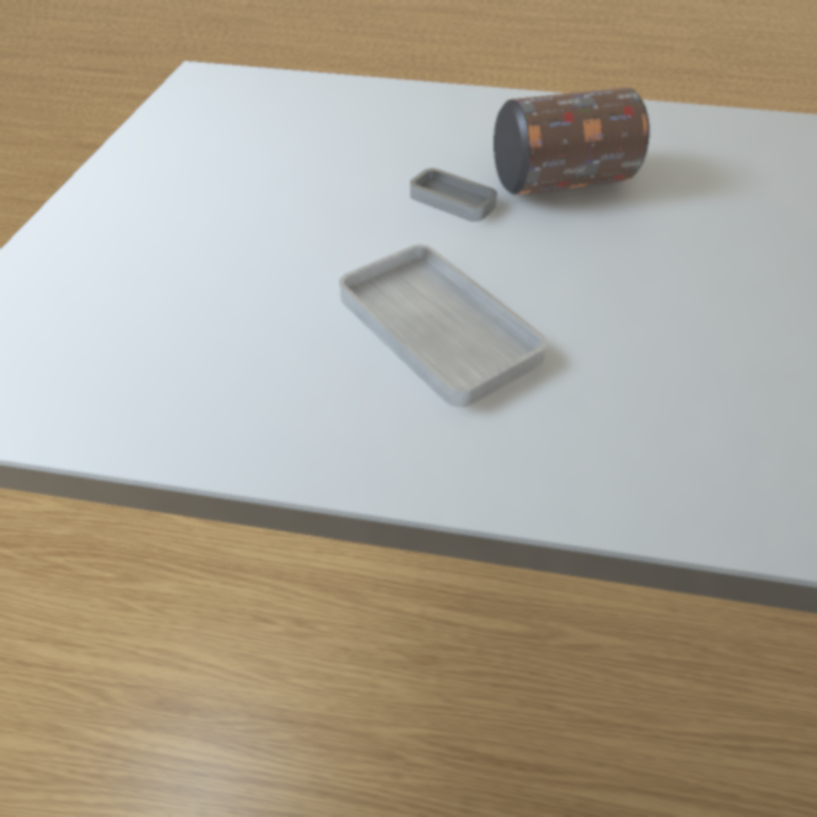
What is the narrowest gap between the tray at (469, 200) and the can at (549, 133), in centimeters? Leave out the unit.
1.3
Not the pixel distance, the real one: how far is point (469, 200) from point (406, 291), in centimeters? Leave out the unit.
13.1
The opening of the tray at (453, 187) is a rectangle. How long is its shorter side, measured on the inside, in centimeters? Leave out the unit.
2.8
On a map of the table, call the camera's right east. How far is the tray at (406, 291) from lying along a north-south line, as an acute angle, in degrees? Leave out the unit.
38
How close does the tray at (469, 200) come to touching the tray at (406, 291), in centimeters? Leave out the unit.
6.6
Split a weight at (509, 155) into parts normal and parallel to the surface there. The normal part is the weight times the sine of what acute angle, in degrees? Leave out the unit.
0
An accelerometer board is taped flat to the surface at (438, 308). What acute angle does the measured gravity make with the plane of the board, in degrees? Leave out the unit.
90
